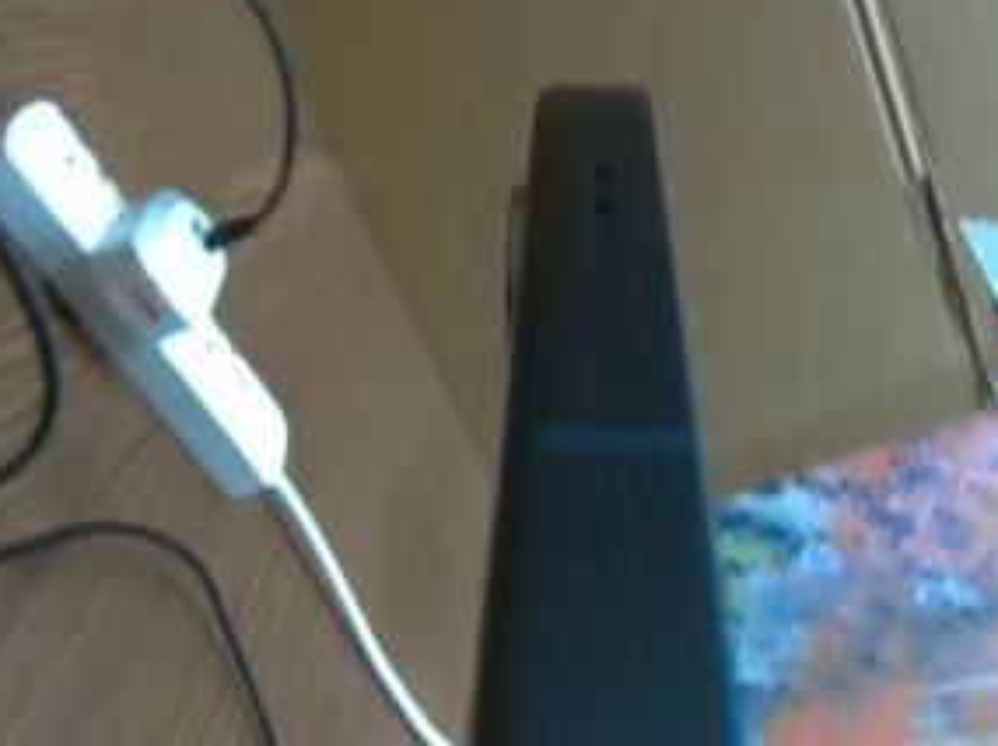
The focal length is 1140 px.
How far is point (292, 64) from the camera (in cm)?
89.6
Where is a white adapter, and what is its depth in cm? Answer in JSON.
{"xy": [124, 260], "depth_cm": 48.1}
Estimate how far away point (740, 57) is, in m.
0.89
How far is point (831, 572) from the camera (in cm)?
108.5
